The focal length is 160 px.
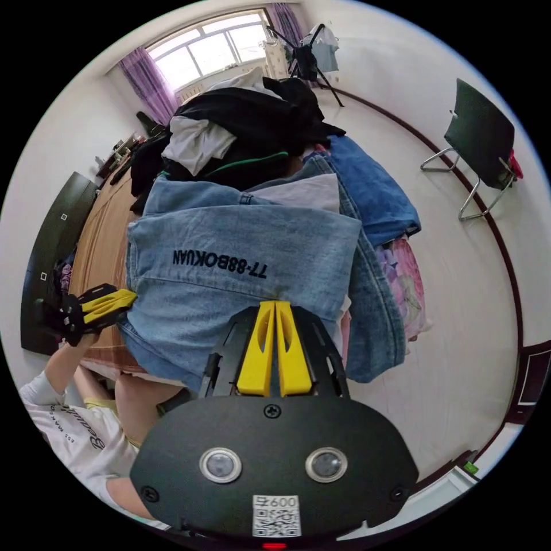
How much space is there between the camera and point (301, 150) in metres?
0.271

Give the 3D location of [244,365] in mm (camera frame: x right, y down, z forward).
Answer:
(-14, 36, 68)

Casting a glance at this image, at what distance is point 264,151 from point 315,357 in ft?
1.139

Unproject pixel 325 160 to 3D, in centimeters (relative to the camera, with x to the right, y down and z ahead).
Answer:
(8.0, -20.0, 21.2)

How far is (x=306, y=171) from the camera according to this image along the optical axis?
0.733 feet

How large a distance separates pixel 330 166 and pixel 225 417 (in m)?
0.313

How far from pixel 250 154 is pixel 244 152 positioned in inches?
0.51

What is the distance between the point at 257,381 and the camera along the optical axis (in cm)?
6.1

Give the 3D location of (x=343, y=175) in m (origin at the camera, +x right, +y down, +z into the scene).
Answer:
(0.111, -0.179, 0.220)

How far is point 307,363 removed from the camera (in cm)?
6.9

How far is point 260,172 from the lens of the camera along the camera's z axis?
26.9 cm

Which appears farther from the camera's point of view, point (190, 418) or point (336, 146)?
point (336, 146)

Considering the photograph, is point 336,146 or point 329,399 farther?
point 336,146

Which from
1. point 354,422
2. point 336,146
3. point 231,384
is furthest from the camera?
point 336,146

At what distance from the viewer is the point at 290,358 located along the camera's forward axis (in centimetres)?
7.2

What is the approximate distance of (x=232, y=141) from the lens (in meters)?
0.242

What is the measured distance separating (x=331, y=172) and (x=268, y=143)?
0.148 m

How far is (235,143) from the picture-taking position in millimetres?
251

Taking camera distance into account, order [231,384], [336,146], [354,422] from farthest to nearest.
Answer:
1. [336,146]
2. [231,384]
3. [354,422]

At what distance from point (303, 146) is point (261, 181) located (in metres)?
0.125

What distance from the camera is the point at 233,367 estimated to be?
6.7 cm
